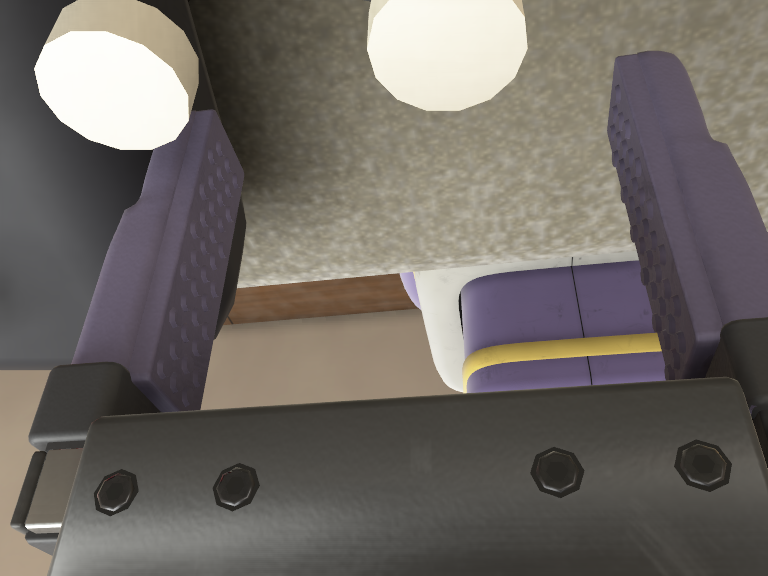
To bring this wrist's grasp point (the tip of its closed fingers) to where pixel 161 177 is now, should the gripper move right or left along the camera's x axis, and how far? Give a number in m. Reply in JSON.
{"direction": "left", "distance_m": 0.042}

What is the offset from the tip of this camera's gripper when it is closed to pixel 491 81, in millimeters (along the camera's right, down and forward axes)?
(9, 4, -35)

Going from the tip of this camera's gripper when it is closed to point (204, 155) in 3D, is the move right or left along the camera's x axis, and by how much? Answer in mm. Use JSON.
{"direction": "left", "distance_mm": 36}

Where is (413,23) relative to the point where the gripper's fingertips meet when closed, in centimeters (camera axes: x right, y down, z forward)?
(-0.2, -0.1, -4.2)

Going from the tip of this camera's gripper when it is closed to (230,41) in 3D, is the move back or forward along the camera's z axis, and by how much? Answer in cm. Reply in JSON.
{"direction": "forward", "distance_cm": 5.6}

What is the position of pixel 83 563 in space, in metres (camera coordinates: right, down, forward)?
(-0.029, 0.027, 0.068)

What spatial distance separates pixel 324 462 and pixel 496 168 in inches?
6.43

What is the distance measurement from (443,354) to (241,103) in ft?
1.15

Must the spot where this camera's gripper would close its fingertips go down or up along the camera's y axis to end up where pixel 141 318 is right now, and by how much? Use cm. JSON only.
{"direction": "down", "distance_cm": 3.5}

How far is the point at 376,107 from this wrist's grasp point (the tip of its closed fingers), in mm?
76

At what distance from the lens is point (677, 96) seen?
10.6cm

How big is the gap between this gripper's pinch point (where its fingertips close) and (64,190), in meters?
0.07

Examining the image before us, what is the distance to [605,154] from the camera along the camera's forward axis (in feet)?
0.70

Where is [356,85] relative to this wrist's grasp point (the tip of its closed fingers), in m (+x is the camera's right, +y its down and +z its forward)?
(-0.013, -0.025, 0.067)

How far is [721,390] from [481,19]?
0.164 ft

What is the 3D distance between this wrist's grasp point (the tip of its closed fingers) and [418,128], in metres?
0.08

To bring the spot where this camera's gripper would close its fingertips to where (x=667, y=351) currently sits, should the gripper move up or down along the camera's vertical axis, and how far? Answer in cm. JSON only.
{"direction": "down", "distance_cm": 3.9}

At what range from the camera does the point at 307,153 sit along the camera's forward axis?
0.21 metres

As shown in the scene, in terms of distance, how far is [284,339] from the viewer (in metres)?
1.58

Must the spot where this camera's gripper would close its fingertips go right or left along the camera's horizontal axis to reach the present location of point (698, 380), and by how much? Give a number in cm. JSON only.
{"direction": "right", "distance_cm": 2.6}
